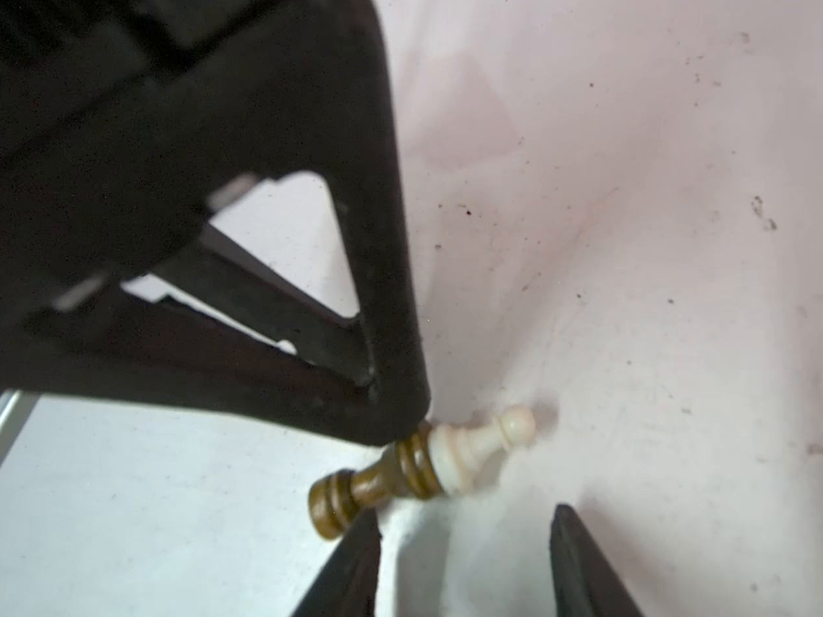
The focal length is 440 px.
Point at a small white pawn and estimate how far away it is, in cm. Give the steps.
Position in the image: (461, 448)
Edges: (432, 464), (533, 438)
Size in pixels = √((533 − 432)² + (464 − 438)²) = 104 px
Real size ≈ 2.5 cm
Distance = focal length × real size ÷ size in pixels = 440 × 2.5 ÷ 104 = 10.6 cm
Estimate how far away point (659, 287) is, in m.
0.122
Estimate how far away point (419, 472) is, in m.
0.104
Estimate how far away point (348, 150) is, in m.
0.061
